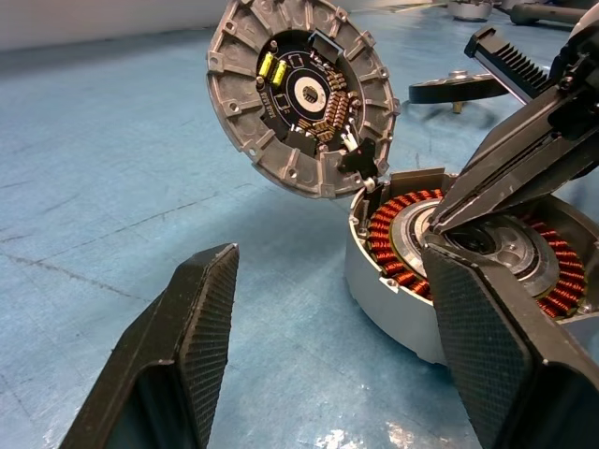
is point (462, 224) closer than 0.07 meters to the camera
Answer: no
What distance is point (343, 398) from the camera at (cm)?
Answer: Somewhere near 11.6 centimeters.
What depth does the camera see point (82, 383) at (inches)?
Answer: That's 4.6 inches.
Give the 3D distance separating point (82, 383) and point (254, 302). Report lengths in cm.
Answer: approx 6.2 centimeters
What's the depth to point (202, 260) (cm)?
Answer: 9.0 centimeters.
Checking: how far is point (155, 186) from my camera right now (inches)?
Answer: The depth is 8.3 inches.
